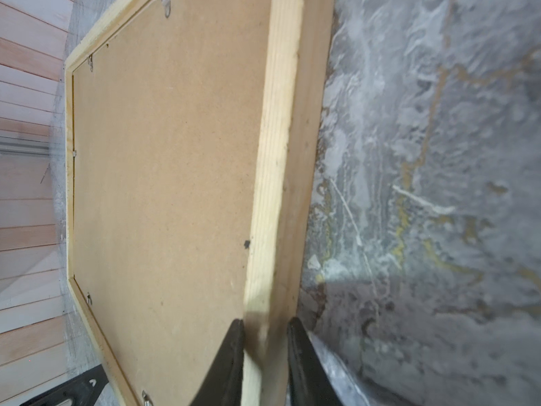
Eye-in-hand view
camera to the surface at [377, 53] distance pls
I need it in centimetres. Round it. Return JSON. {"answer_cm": 8}
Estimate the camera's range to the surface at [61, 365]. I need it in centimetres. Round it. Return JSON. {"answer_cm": 60}
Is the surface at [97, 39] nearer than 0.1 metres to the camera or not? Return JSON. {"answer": false}
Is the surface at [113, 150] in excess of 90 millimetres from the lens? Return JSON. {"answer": true}
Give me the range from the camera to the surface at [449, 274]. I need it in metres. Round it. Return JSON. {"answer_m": 0.07}
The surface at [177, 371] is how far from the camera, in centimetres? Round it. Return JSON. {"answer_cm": 15}
